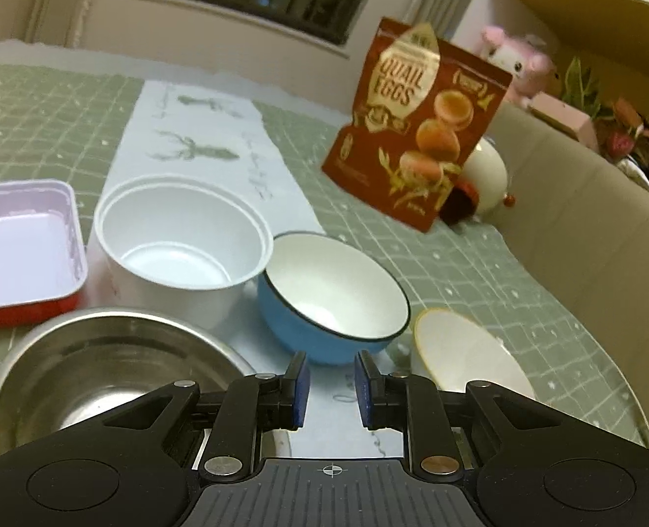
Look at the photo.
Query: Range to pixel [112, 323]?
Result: About 20.5 centimetres.
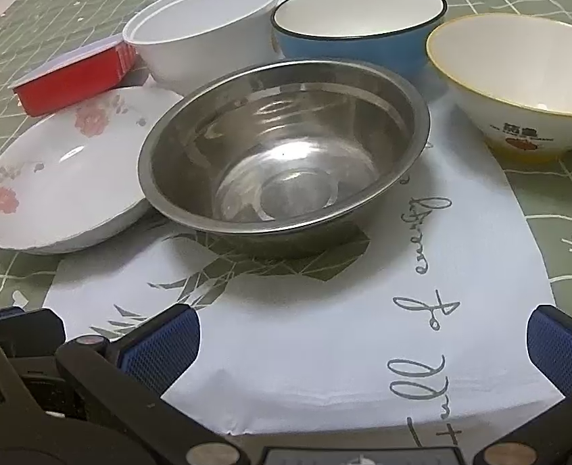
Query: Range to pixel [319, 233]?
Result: About 25.7 centimetres.
